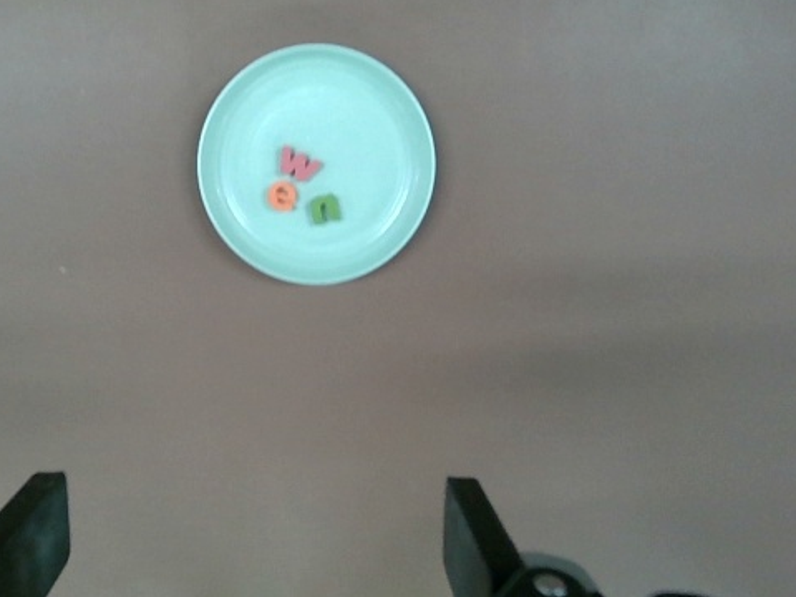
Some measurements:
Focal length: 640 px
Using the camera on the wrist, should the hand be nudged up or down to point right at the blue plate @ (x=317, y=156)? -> Up.
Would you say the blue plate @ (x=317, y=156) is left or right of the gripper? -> Right.
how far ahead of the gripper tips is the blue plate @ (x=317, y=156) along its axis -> Around 40.3 cm.
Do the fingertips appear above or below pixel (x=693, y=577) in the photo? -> Above.
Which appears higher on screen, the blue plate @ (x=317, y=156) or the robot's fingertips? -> The blue plate @ (x=317, y=156).
